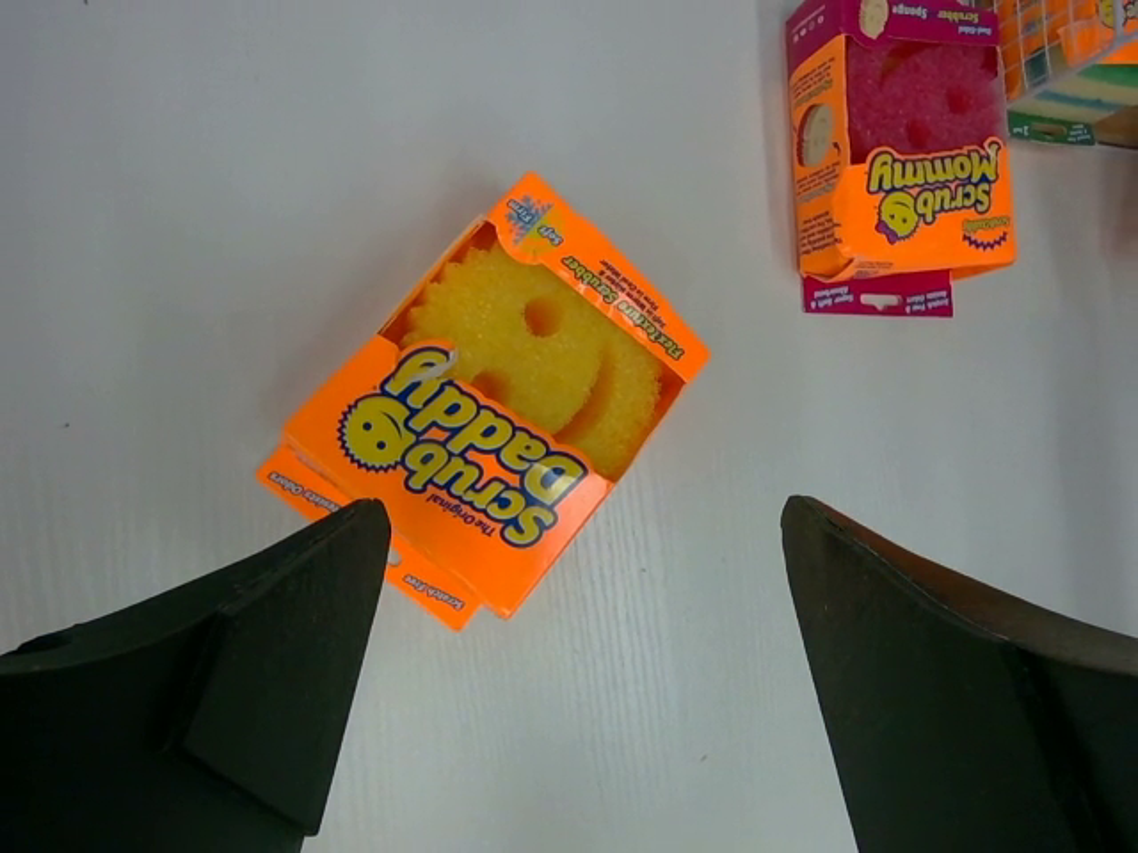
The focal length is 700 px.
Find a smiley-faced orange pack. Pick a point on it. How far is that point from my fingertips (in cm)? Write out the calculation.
Where the fingertips would meet: at (582, 517), depth: about 14.9 cm
Smiley-faced orange pack: at (495, 409), depth: about 25.2 cm
Ahead = object depth - fingertip depth = 25.2 - 14.9 = 10.3 cm
Right of the fingertips: about -3.1 cm
Down from the fingertips: about -2.6 cm
Straight-line distance = sqrt(ahead^2 + right^2 + down^2) = sqrt(10.3^2 + (-3.1)^2 + (-2.6)^2) = 11.1 cm
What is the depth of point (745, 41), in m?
0.35
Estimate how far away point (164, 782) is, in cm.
7.3
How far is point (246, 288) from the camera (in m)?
0.26
